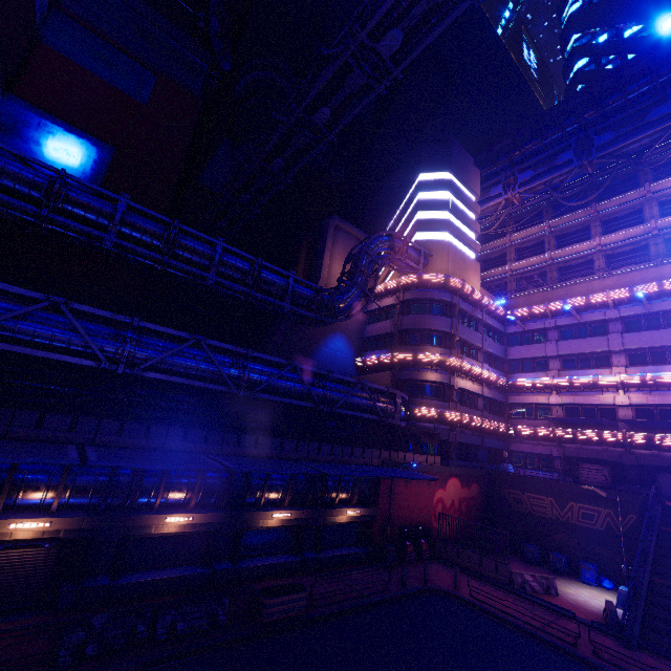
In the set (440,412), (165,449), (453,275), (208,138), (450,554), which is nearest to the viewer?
(165,449)

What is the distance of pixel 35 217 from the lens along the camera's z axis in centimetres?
1535

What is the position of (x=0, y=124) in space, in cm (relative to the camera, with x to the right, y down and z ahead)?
(-2204, -1390, 2208)

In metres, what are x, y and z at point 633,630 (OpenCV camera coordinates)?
(13.43, 13.28, 15.10)

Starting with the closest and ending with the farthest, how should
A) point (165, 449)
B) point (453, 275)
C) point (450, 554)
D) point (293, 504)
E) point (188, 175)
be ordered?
point (165, 449) < point (293, 504) < point (450, 554) < point (453, 275) < point (188, 175)

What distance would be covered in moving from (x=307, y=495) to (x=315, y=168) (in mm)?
59218

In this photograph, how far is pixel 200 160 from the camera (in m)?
44.6

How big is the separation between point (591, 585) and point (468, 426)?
12.5 metres

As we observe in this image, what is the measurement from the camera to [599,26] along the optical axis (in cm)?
6619

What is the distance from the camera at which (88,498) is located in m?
13.1

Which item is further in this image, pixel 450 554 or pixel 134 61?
pixel 134 61

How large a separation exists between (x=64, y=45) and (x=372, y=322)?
110 ft

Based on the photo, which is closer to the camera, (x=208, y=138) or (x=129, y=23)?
(x=129, y=23)

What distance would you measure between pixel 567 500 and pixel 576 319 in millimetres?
16350

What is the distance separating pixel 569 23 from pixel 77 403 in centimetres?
10870

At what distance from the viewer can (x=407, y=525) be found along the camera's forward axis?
75.8 feet

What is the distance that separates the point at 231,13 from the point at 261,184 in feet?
133

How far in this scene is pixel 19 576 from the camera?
11828mm

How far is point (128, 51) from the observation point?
27656 mm

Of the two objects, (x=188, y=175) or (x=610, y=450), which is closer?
(x=610, y=450)

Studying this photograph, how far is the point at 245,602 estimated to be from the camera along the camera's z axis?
14.2 metres

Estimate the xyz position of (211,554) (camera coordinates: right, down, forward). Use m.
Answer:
(-5.84, 10.28, 15.77)

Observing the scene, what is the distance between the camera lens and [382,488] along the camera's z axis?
22.1 metres
